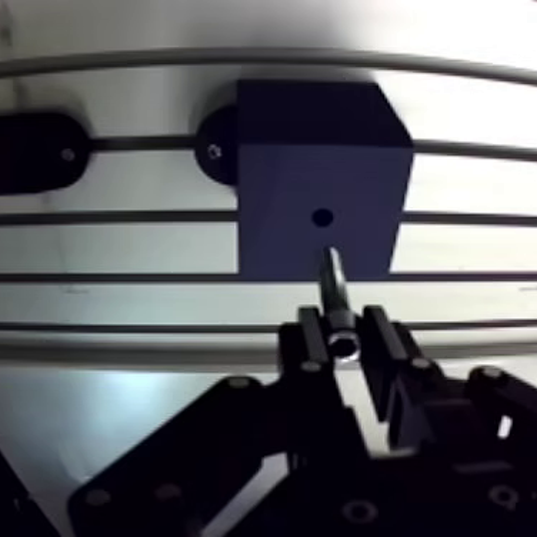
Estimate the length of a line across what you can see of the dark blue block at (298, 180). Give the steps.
Real size ≈ 7.5 cm
Opposite edges: (235, 179), (409, 182)
Apparent size = √((409 - 235)² + (182 - 179)²) = 174 px
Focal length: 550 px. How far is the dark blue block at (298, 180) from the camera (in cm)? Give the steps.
Depth = focal length × real size / apparent size = 550 × 7.5 / 174 = 23.7 cm
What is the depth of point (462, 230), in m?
0.34
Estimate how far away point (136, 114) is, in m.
0.28
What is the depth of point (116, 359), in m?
0.41
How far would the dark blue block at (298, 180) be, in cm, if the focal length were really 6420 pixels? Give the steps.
Depth = focal length × real size / apparent size = 6420 × 7.5 / 174 = 276.7 cm
